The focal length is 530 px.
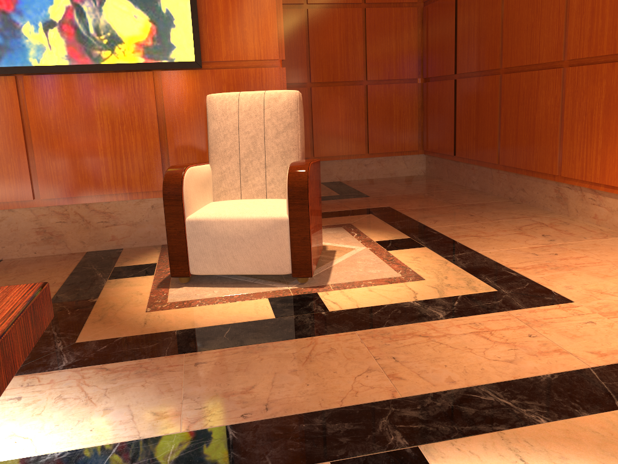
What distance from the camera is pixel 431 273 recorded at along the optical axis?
9.01ft

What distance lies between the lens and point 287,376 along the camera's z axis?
1.79 meters

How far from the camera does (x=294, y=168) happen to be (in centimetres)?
261

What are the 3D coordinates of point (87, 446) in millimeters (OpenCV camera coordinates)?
(-605, 643, 1458)

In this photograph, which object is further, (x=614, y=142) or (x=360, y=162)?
(x=360, y=162)

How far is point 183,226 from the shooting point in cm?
267

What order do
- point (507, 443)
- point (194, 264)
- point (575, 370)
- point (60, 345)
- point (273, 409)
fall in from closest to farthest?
point (507, 443)
point (273, 409)
point (575, 370)
point (60, 345)
point (194, 264)

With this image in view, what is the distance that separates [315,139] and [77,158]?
296 centimetres

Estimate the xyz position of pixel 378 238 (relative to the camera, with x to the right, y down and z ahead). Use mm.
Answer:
(449, 184, 3478)

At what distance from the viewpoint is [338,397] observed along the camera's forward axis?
164 centimetres

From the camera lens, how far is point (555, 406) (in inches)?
60.8

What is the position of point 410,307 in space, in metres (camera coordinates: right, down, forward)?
(0.44, 0.42, 2.32)

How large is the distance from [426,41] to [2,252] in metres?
4.54

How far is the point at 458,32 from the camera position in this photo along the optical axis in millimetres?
5088

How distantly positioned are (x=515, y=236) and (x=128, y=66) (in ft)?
8.58

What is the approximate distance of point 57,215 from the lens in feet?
11.2

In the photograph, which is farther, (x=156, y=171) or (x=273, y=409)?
(x=156, y=171)

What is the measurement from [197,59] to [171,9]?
325 mm

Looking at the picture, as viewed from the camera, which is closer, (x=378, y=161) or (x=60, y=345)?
(x=60, y=345)

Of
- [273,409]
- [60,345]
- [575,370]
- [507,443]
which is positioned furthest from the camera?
[60,345]

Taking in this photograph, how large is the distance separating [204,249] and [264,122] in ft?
2.59

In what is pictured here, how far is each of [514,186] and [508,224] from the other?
35.7 inches

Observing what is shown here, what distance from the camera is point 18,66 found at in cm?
312
